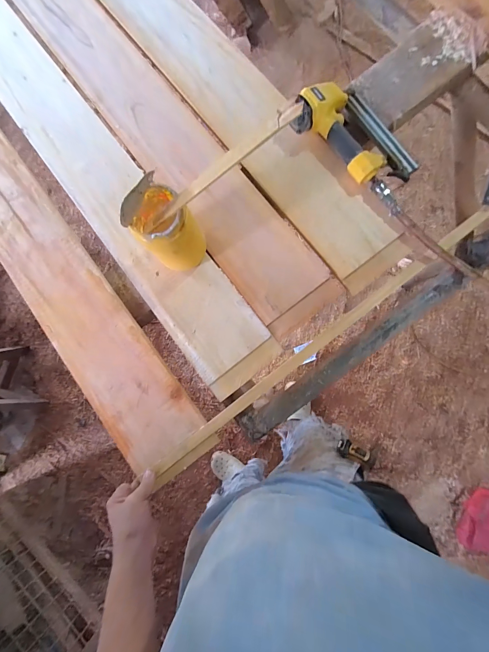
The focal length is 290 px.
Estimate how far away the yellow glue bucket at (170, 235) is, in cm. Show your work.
Endpoints: (129, 191), (203, 260)
Actual span ~ 16.5 cm
Span in the image = sqrt((203 - 129)**2 + (260 - 191)**2) = 101 px
Depth = focal length * actual span / span in the image = 290 * 16.5 / 101 = 47.4 cm
